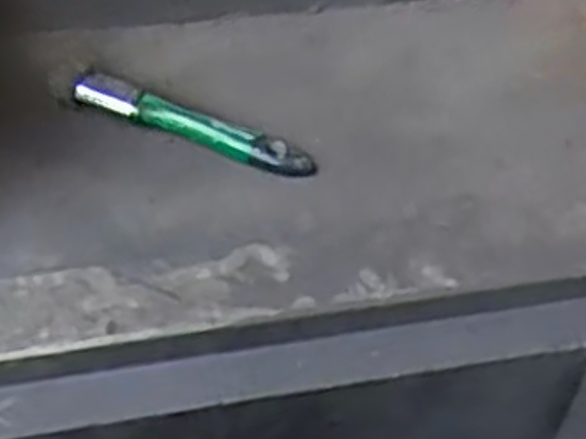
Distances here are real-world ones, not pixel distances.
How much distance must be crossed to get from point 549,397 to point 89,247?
0.889 feet

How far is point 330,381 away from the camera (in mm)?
538

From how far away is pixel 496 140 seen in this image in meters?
0.628

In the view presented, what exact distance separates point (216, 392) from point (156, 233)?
0.301ft

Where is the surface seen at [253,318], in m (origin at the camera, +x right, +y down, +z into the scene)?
(-0.020, 0.050, 0.525)

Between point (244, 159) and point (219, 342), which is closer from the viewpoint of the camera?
point (219, 342)

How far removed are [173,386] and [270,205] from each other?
0.386 feet

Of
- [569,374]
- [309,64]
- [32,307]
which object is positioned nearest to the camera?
[32,307]

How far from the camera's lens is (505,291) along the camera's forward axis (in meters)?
0.562

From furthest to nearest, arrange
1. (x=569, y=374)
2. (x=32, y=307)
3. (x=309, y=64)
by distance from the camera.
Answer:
(x=309, y=64) > (x=569, y=374) > (x=32, y=307)

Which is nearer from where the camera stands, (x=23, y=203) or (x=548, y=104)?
(x=23, y=203)

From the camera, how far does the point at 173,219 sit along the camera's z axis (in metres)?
0.558

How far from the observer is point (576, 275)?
1.874 feet

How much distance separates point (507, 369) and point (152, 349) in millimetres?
192

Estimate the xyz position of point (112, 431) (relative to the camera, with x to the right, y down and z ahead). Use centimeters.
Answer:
(-9.1, 10.7, 51.8)

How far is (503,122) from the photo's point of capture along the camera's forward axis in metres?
0.638

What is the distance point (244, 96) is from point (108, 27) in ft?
0.333

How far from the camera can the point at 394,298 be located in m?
0.545

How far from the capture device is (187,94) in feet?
2.035

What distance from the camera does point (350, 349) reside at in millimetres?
539

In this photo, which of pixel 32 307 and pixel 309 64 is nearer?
pixel 32 307

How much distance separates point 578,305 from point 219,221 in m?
0.206

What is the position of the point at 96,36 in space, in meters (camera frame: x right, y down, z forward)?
(-0.124, -0.116, 0.641)
